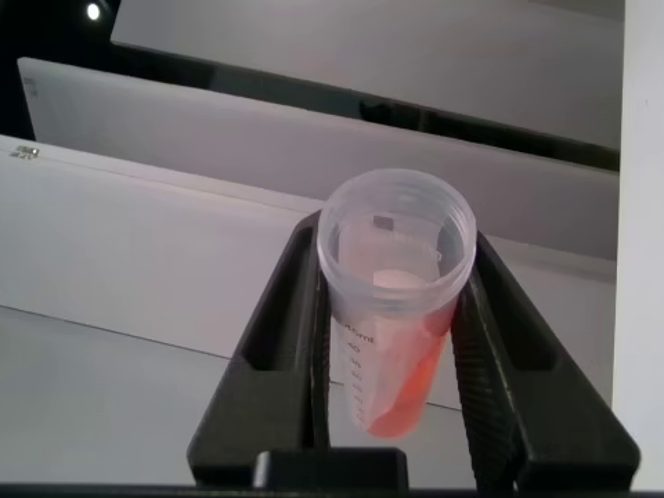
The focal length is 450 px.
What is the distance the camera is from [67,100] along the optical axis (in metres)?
0.989

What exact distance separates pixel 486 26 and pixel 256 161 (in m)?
0.911

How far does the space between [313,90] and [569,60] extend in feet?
2.650

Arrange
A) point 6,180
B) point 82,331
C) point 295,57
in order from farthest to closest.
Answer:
point 295,57, point 82,331, point 6,180

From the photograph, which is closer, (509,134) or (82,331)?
(82,331)

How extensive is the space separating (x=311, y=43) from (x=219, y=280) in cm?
83.6

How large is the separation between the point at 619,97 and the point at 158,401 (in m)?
1.558

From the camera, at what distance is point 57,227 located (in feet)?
2.965

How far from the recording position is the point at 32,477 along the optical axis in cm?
96.1

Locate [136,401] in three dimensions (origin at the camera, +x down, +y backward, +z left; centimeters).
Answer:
(34.3, -100.9, 43.8)

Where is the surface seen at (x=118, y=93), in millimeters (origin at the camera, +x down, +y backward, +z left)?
(-335, -965, 459)

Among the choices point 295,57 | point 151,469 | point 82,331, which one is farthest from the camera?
point 295,57

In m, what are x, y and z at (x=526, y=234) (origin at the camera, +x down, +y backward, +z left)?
(-0.033, -1.013, -0.447)

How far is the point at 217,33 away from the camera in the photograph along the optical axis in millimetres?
1350

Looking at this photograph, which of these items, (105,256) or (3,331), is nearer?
(105,256)

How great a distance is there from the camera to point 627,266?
0.315 metres

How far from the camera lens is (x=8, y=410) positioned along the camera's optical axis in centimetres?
100.7

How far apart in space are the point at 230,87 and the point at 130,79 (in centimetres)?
45.8

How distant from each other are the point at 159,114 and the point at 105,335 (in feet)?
1.730

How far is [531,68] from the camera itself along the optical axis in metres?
1.372

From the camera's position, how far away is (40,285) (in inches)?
40.03

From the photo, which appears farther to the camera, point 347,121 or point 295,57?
point 295,57

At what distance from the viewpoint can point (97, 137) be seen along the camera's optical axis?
1.037 metres
